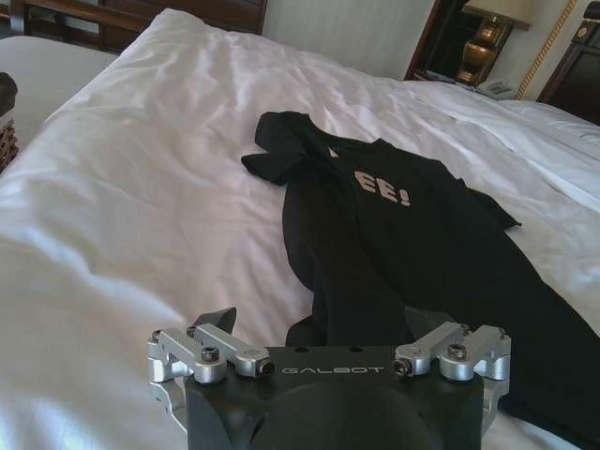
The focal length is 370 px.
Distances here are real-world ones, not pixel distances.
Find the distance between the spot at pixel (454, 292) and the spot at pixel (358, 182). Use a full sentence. The segment joining the spot at pixel (454, 292) and the spot at pixel (358, 182) has a length of 8.6 in.
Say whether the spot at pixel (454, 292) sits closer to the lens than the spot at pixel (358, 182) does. Yep
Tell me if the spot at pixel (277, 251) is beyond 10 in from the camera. Yep
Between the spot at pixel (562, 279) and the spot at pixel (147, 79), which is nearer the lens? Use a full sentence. Comparing the spot at pixel (147, 79) with the spot at pixel (562, 279), the nearer to the camera is the spot at pixel (562, 279).
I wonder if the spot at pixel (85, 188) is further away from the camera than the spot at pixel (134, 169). Nope
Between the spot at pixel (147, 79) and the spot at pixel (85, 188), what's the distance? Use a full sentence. The straight-line distance between the spot at pixel (147, 79) and the spot at pixel (85, 188) is 15.7 in.
